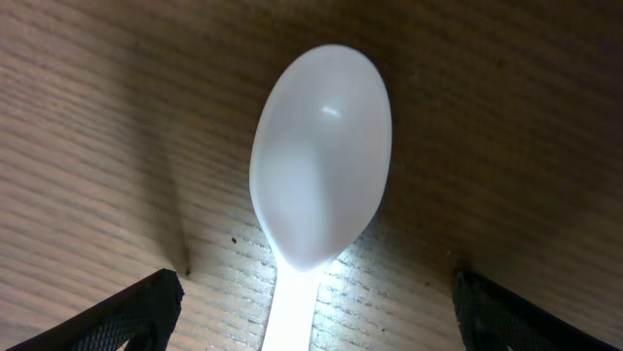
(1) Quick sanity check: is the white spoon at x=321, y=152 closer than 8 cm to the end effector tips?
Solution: Yes.
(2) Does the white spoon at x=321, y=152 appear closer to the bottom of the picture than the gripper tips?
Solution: No.
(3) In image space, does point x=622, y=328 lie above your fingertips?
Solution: No.
